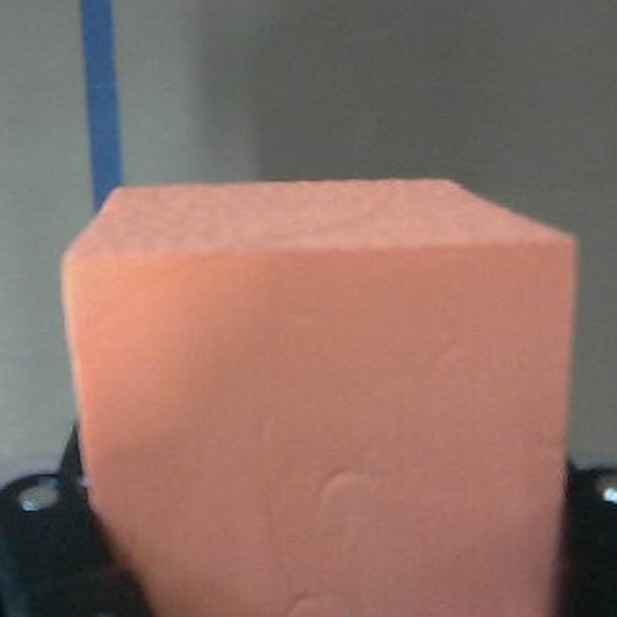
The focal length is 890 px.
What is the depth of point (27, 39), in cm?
27.8
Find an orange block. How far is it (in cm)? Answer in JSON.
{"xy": [320, 368], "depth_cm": 10.2}
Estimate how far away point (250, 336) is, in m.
0.101
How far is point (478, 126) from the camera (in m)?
0.277
